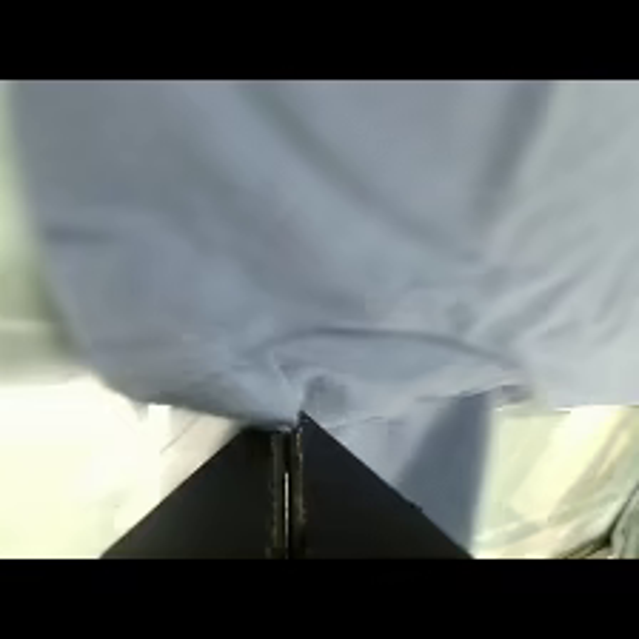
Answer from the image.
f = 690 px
[request] Can you tell how far pixel (623, 457) is from the camera?
A. 338 mm
B. 565 mm
[reply] B. 565 mm
[request] How much farther than pixel (106, 494) is pixel (563, 449) from the camera?
A. 472 mm
B. 260 mm
[reply] B. 260 mm
[request] From this vantage point, how far off is pixel (106, 532)?
A. 351 mm
B. 190 mm
C. 103 mm
D. 56 mm
[reply] B. 190 mm
[request] In this photo, does pixel (169, 469) lie less than 410 mm from the point the shot was taken from?
A. No
B. Yes
[reply] B. Yes
[request] Could you check if pixel (138, 409) is closer to the camera than 100 mm?
A. Yes
B. No
[reply] B. No
